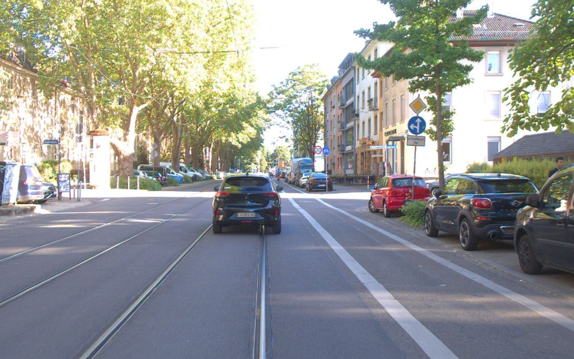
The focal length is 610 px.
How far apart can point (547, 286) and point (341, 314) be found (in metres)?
3.81

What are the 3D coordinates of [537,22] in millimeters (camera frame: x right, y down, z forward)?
(7080, -4230, 17300)

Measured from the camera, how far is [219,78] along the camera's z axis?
4819 centimetres

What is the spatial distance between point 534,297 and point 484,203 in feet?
15.2

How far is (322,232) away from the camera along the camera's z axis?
15.9 metres

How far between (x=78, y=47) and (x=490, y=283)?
45135 millimetres

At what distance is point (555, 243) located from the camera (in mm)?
9030

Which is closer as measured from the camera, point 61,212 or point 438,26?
point 438,26

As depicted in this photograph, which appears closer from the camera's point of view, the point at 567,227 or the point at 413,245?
the point at 567,227

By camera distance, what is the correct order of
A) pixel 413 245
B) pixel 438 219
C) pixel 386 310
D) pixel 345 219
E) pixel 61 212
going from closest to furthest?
1. pixel 386 310
2. pixel 413 245
3. pixel 438 219
4. pixel 345 219
5. pixel 61 212

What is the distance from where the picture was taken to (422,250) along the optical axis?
12.7 meters

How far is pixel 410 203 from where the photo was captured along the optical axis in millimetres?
21108

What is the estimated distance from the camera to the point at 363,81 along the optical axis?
6634 cm

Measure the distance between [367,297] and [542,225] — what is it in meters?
3.45

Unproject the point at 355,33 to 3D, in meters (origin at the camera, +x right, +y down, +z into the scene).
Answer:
(2.18, -4.46, 19.58)

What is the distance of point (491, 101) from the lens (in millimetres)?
42356

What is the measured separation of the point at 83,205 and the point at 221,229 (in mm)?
16703

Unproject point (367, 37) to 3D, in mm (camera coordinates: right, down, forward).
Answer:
(2532, -4284, 19277)

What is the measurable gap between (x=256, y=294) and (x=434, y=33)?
519 inches

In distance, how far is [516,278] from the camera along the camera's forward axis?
9788 millimetres

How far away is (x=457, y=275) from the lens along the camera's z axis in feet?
31.7

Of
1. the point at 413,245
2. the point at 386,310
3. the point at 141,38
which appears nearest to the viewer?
the point at 386,310

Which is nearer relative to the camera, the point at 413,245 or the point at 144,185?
the point at 413,245
